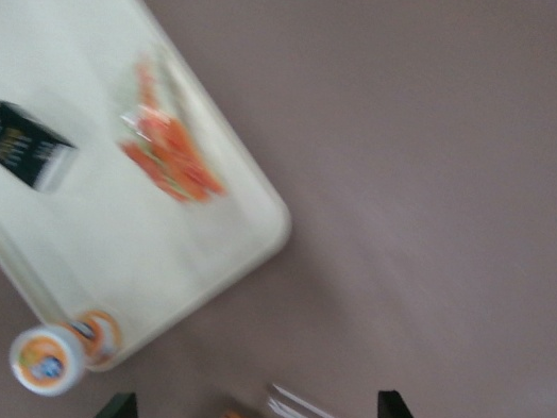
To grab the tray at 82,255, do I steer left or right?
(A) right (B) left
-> (B) left
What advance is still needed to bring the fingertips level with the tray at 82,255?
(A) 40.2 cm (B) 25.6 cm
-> (B) 25.6 cm
